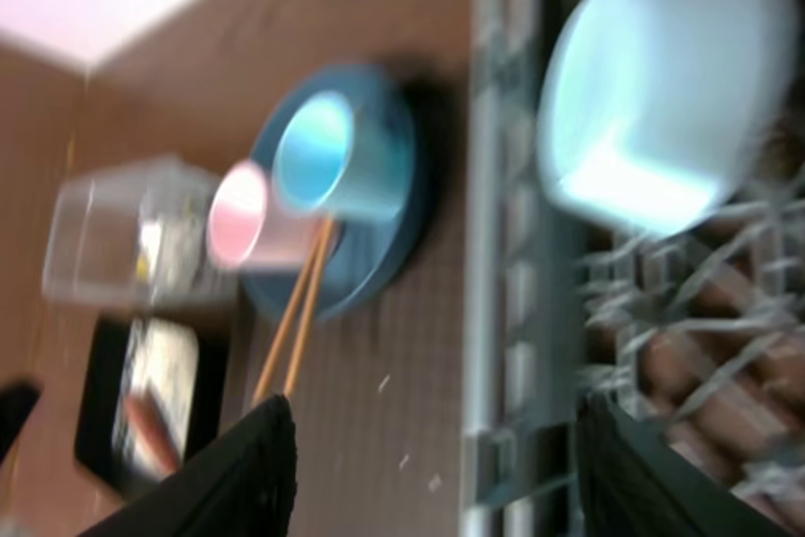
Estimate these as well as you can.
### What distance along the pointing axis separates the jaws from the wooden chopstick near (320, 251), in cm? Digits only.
28.0

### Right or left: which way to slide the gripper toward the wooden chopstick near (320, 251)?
left

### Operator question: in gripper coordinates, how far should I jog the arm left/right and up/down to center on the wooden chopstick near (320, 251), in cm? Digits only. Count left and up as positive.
(7.9, -9.4)

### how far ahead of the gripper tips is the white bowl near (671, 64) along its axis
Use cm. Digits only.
11.6

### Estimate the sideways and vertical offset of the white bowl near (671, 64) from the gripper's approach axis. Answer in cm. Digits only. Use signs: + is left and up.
(-8.5, 5.5)

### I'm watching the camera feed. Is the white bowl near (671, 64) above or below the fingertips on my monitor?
above

